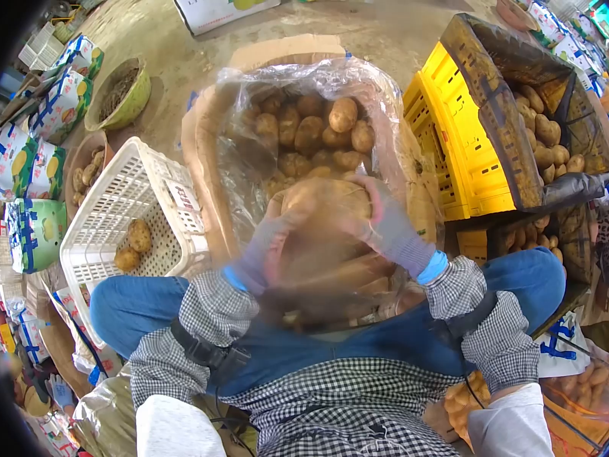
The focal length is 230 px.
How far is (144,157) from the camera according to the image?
0.420m

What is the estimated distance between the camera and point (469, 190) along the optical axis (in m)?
0.419

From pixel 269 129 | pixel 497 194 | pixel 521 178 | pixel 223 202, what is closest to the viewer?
pixel 521 178

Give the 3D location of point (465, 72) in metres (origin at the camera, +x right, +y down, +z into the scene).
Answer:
(0.313, -0.317, 0.307)

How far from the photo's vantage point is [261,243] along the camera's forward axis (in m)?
0.275

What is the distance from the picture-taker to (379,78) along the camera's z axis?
1.279ft

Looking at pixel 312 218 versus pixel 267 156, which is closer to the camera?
pixel 312 218

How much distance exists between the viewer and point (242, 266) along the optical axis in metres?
0.273

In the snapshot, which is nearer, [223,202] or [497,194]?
[497,194]

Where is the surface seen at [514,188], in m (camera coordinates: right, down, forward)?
(0.352, -0.069, 0.271)

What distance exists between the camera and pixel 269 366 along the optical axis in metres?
0.349

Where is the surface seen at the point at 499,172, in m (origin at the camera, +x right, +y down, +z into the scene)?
(0.365, -0.108, 0.320)

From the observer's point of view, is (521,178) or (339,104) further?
(339,104)

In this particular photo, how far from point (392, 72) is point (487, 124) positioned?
0.558 meters

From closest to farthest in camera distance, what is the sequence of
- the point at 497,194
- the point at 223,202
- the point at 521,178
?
the point at 521,178
the point at 497,194
the point at 223,202

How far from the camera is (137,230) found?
25.77 inches

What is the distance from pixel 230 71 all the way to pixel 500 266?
2.177 ft

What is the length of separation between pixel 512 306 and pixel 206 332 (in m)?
0.398

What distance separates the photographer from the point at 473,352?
0.224m

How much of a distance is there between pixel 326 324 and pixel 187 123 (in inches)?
26.94

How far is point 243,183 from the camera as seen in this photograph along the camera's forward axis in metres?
0.523

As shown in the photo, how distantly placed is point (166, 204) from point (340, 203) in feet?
1.156

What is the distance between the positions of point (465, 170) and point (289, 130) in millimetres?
452
